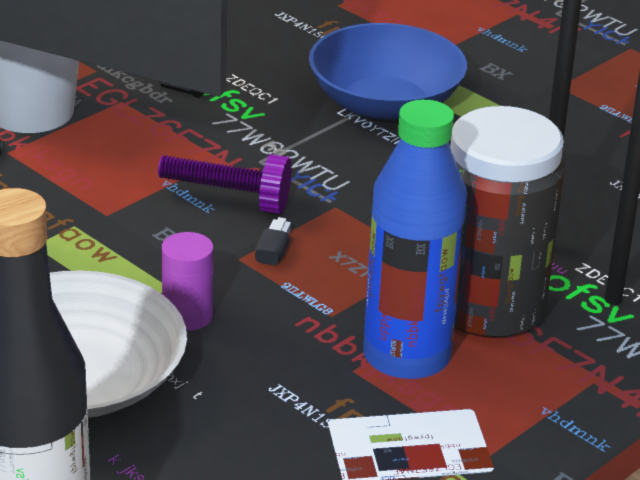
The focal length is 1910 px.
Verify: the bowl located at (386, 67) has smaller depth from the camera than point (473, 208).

no

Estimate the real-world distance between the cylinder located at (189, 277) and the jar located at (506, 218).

Looks like 192 millimetres.

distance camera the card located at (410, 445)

The camera is 1084 millimetres from the card located at (410, 445).

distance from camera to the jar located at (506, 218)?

About 1114 millimetres.

